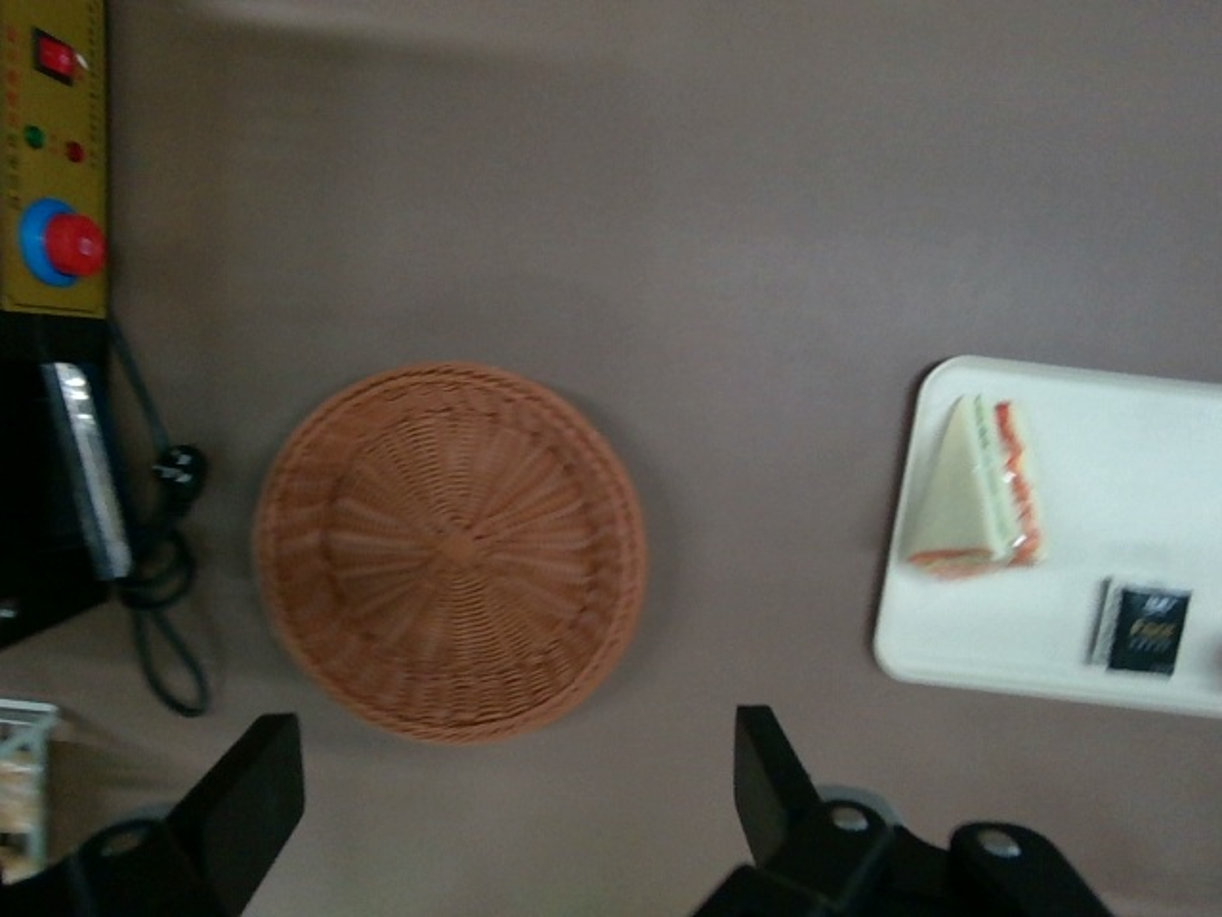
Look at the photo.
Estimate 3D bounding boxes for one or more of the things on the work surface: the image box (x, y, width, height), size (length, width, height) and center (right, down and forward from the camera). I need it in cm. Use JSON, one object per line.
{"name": "round wicker basket", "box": [256, 363, 389, 380], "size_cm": [28.4, 28.2, 5.5], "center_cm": [-12.0, 7.3, 58.2]}

